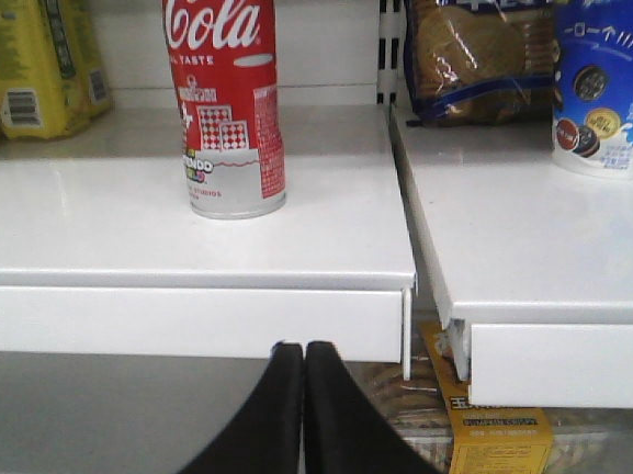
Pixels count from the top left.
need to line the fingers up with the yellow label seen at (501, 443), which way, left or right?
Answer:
right
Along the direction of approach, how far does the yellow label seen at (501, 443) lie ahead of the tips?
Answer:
around 23 cm
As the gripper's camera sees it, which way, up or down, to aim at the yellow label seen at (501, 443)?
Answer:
down
